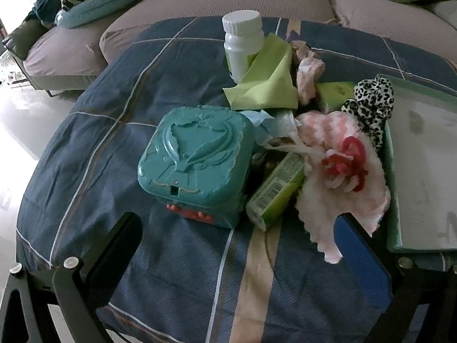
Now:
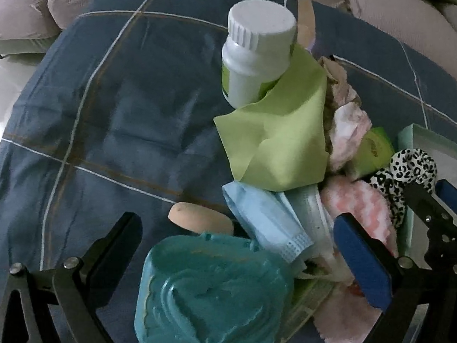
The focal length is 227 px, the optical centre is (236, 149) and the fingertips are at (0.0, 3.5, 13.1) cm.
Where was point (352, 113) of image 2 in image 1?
[310, 62]
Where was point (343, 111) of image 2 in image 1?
[303, 62]
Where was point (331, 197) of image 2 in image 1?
[303, 116]
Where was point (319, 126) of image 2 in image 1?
[286, 72]
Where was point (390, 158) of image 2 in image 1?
[353, 90]
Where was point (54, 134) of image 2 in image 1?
[112, 104]
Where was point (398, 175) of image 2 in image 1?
[359, 96]
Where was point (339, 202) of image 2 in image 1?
[309, 118]
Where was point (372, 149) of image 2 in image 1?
[339, 91]
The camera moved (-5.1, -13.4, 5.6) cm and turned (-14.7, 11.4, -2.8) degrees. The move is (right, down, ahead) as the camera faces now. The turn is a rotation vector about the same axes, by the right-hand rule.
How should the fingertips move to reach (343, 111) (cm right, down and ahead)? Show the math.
Match in image 1: (303, 62)
Lens distortion: too large to triangulate
Depth by eye: about 17.3 cm
Right of the camera: about 8.9 cm
Down from the camera: about -3.2 cm
Offset = (right, down, depth) - fingertips = (8.9, -3.2, 17.3) - (0.0, 3.5, 13.1) = (8.9, -6.7, 4.2) cm
Would closing now pinch that exact spot? no
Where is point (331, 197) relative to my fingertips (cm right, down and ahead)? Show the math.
Match in image 1: (303, 116)
Lens distortion: small
Without the rotation = (303, 116) rotated by (14.7, -11.4, 2.8) degrees = (262, 58)
Disparity in y = 58 - 197 = -139 px
Pixels from centre = 58 - 149 = -91 px
Depth = (focal length * move down - pixels from centre * move ahead) / disparity = (227 * (-13.4) - (-91) * 5.6) / (-139) = (-3041.8 - (-509.6)) / (-139) = -2532.2 / (-139) = 18.2 cm
Right of the camera: about 8.2 cm
Down from the camera: about 4.2 cm
Offset = (right, down, depth) - fingertips = (8.2, 4.2, 18.2) - (0.0, 3.5, 13.1) = (8.2, 0.7, 5.1) cm
Would closing now pinch that exact spot? no
